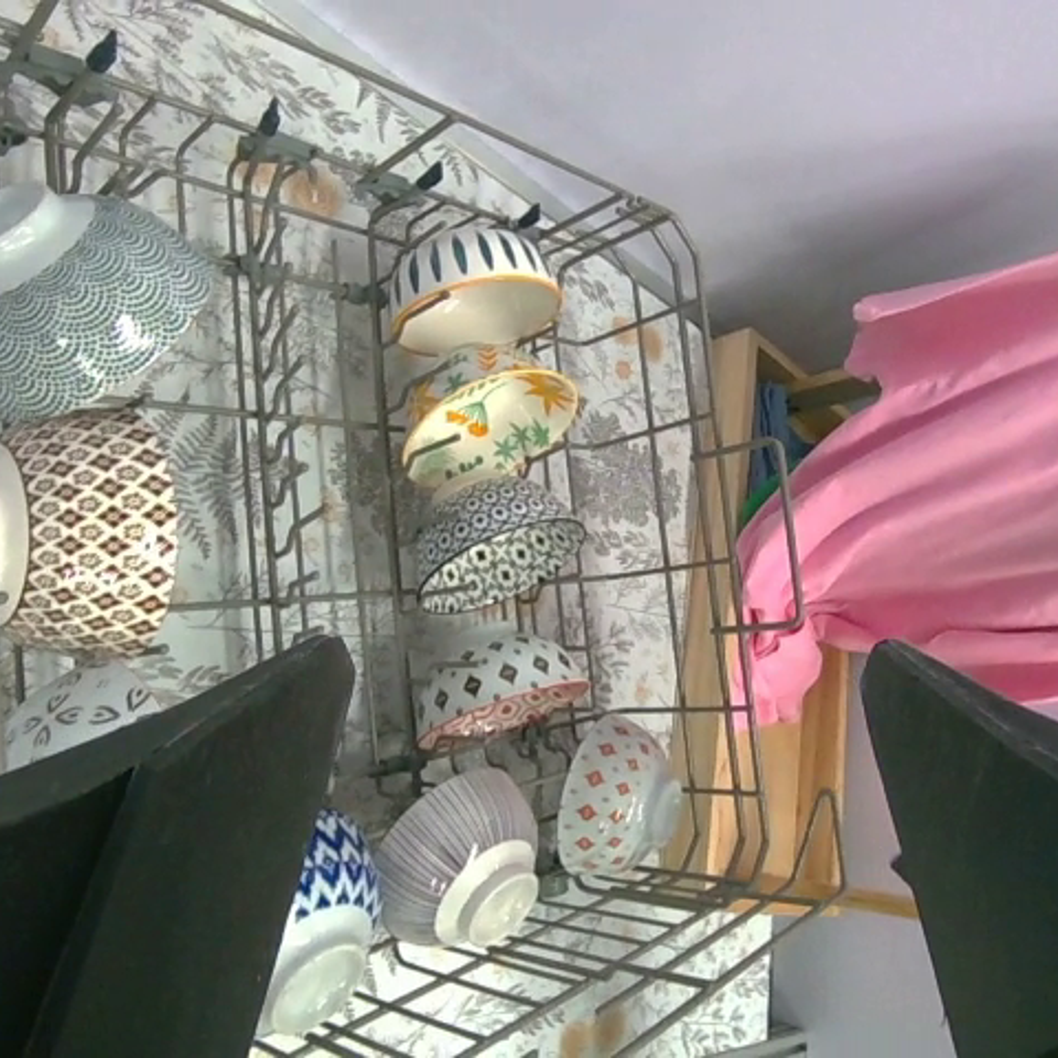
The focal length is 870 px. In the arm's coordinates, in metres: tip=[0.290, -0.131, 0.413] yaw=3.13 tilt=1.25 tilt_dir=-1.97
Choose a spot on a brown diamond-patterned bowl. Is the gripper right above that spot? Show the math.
Brown diamond-patterned bowl: at (102, 512)
Where the gripper would land: (36, 683)
Offset right in the image ≈ 0.005 m
Offset up in the image ≈ 0.065 m
Image right, in the arm's axes = (cos(yaw), sin(yaw)) = (cos(3.13), sin(3.13)) = (-1.000, 0.012)
Image up, in the arm's axes = (-sin(yaw), cos(yaw)) = (-0.012, -1.000)
Move = offset right × image right + offset up × image up = 0.005 × (-1.000, 0.012) + 0.065 × (-0.012, -1.000) = (-0.006, -0.065) m
Target = tip + move = (0.290, -0.131) + (-0.006, -0.065) = (0.284, -0.196) m
Distance to move = √((-0.006)² + (-0.065)²) = 0.065 m
Lined up (within 0.02 m)? 0.065 ≥ 0.02, so no
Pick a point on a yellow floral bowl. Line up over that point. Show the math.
Yellow floral bowl: at (494, 408)
Where the gripper would land: (36, 683)
Offset right in the image ≈ 0.223 m
Offset up in the image ≈ 0.173 m
Image right, in the arm's axes = (cos(yaw), sin(yaw)) = (cos(3.13), sin(3.13)) = (-1.000, 0.012)
Image up, in the arm's axes = (-sin(yaw), cos(yaw)) = (-0.012, -1.000)
Move = offset right × image right + offset up × image up = 0.223 × (-1.000, 0.012) + 0.173 × (-0.012, -1.000) = (-0.225, -0.170) m
Target = tip + move = (0.290, -0.131) + (-0.225, -0.170) = (0.065, -0.301) m
Distance to move = √((-0.225)² + (-0.170)²) = 0.282 m
Lined up to begin with (within 0.02 m)? 0.282 ≥ 0.02, so no
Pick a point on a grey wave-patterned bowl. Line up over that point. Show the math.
Grey wave-patterned bowl: at (98, 285)
Where the gripper would land: (36, 683)
Offset right in the image ≈ -0.008 m (as if seen from straight overhead; perspective puts the point's pixel right of the landing spot)
Offset up in the image ≈ 0.154 m
Image right, in the arm's axes = (cos(yaw), sin(yaw)) = (cos(3.13), sin(3.13)) = (-1.000, 0.012)
Image up, in the arm's axes = (-sin(yaw), cos(yaw)) = (-0.012, -1.000)
Move = offset right × image right + offset up × image up = -0.008 × (-1.000, 0.012) + 0.154 × (-0.012, -1.000) = (0.006, -0.154) m
Target = tip + move = (0.290, -0.131) + (0.006, -0.154) = (0.296, -0.285) m
Distance to move = √(0.006² + (-0.154)²) = 0.154 m
Lined up to begin with (within 0.02 m)? 0.154 ≥ 0.02, so no
